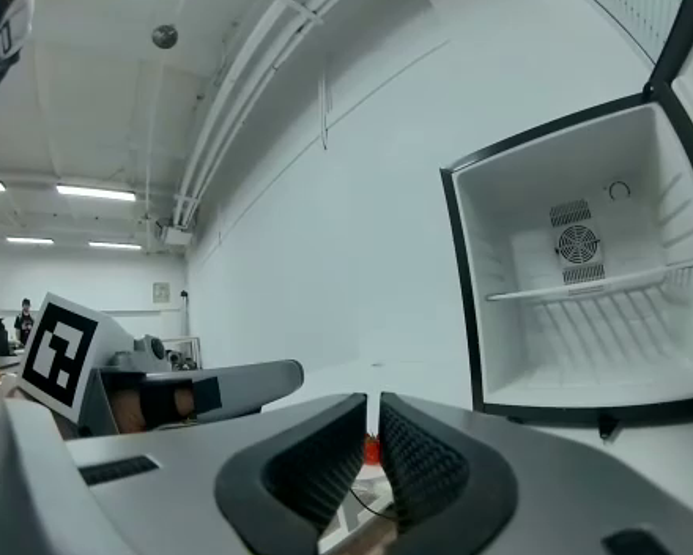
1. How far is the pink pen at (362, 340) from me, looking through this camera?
I don't see the pink pen anywhere in the frame.
